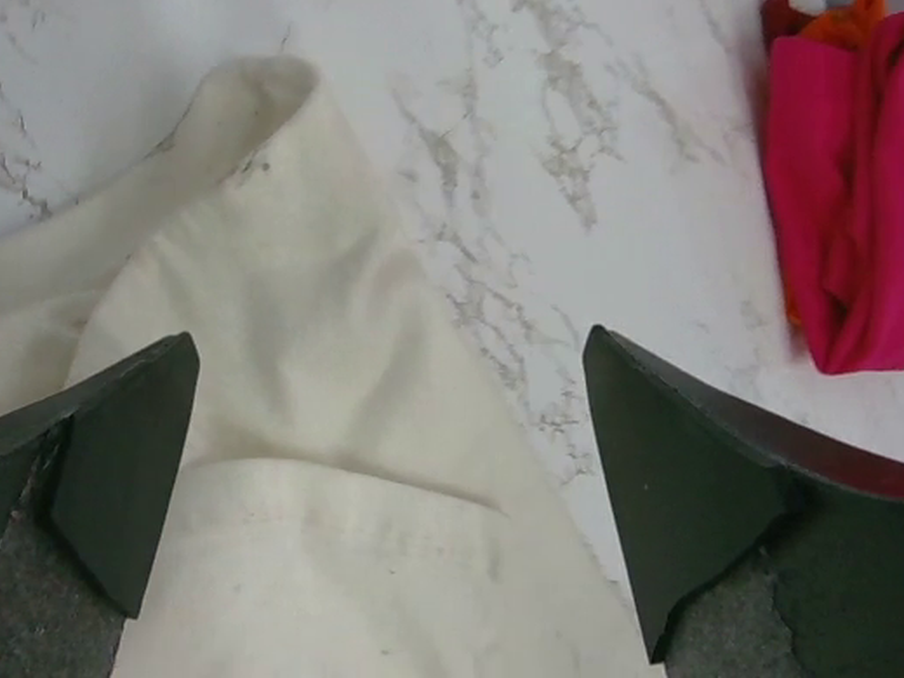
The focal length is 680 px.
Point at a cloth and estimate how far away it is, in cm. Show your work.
Pixel: (854, 120)
Endpoints: (851, 53), (851, 371)
Span in the image = 371 − 53 = 318 px
Actual span ≈ 19.8 cm
Distance from the camera = focal length × actual span / span in the image = 680 × 19.8 / 318 = 42.3 cm
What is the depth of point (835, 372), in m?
0.430
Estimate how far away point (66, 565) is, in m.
0.092
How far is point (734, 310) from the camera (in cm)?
40.9
